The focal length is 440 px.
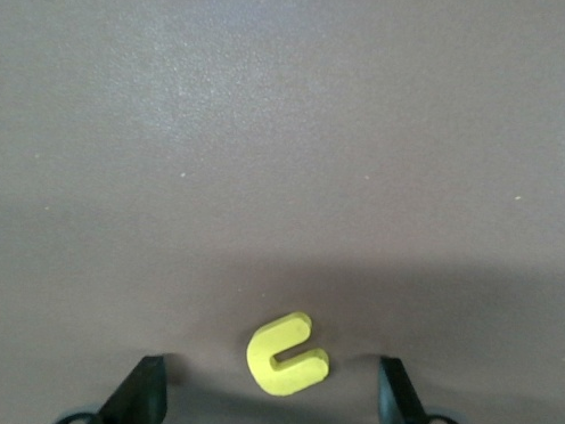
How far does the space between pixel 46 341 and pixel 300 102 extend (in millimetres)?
124

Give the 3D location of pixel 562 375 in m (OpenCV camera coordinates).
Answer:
(0.095, 0.056, 0.144)

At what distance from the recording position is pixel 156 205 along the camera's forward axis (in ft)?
0.51

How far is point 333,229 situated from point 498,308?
0.06m

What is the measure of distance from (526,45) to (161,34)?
0.12 m

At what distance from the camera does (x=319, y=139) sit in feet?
0.48

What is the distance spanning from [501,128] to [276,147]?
75mm

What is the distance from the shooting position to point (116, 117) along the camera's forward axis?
0.15 m

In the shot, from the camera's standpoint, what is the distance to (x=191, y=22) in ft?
0.49

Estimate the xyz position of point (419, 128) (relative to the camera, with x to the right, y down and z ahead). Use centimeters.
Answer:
(4.6, -2.8, 14.4)

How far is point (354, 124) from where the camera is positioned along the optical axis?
0.480 ft

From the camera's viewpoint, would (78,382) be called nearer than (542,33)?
No

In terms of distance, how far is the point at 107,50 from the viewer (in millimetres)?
154

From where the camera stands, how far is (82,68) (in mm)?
155

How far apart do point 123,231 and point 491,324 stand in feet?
0.43

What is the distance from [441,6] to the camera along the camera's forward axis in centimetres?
14.2

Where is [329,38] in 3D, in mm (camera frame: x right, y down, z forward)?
(16, -58, 146)

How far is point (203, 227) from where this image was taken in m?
0.15

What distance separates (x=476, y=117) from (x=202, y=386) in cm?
13.2
